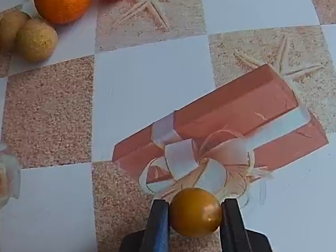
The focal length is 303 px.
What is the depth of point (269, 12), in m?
0.158
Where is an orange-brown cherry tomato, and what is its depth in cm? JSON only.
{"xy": [195, 212], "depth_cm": 10.9}
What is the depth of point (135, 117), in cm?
15.0
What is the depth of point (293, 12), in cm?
15.7
